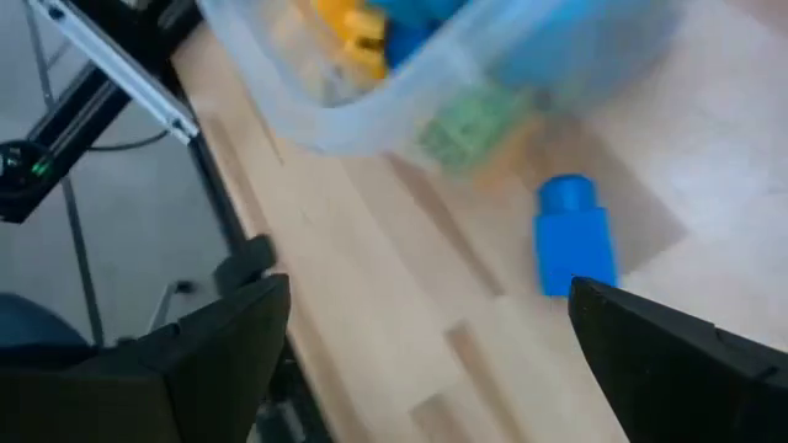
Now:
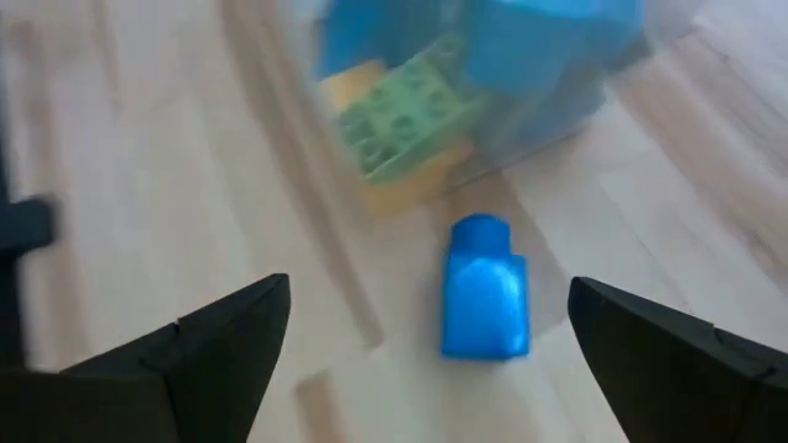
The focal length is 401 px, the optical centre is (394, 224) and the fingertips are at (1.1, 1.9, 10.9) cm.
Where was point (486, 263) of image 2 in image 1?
[573, 219]
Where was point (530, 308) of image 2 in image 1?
[616, 251]
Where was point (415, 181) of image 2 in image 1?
[498, 159]
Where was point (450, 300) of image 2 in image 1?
[543, 256]
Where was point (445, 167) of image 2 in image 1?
[522, 138]
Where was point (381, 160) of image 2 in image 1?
[460, 161]
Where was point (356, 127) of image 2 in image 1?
[435, 141]
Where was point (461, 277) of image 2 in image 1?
[550, 236]
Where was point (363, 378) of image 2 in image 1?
[493, 320]
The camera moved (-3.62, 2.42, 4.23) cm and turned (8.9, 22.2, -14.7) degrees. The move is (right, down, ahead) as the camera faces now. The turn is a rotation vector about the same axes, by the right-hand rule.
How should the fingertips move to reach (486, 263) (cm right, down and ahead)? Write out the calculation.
Match in image 1: (573, 219)
Lens distortion: small
Without the rotation = (573, 219) rotated by (-8.9, -22.2, 14.7) degrees = (398, 303)
Disparity in x = 398 - 486 = -88 px
Pixels from centre = 398 - 394 = 4 px
Depth = (focal length * move right - pixels from centre * move ahead) / disparity = (401 * (-3.62) - 4 * 4.23) / (-88) = (-1451.62 - 16.92) / (-88) = -1468.54 / (-88) = 16.7 cm
Right of the camera = (x - centre x) * depth / focal length = (486 - 394) * 16.7 / 401 = 3.8 cm
Down from the camera = (y - centre y) * depth / focal length = (263 - 224) * 16.7 / 401 = 1.6 cm
From the fingertips = (right, down, depth) - fingertips = (3.8, 1.6, 16.7) - (1.1, 1.9, 10.9) = (2.7, -0.3, 5.8) cm
Would closing now pinch that exact spot? no
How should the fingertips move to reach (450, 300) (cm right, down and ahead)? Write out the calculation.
Match in image 1: (543, 256)
Lens distortion: small
Without the rotation = (543, 256) rotated by (-8.9, -22.2, 14.7) degrees = (364, 333)
Disparity in x = 364 - 450 = -86 px
Pixels from centre = 364 - 394 = -30 px
Depth = (focal length * move right - pixels from centre * move ahead) / disparity = (401 * (-3.62) - (-30) * 4.23) / (-86) = (-1451.62 - (-126.9)) / (-86) = -1324.72 / (-86) = 15.4 cm
Right of the camera = (x - centre x) * depth / focal length = (450 - 394) * 15.4 / 401 = 2.2 cm
Down from the camera = (y - centre y) * depth / focal length = (300 - 224) * 15.4 / 401 = 2.9 cm
From the fingertips = (right, down, depth) - fingertips = (2.2, 2.9, 15.4) - (1.1, 1.9, 10.9) = (1.1, 1.0, 4.5) cm
Would closing now pinch that exact spot? no
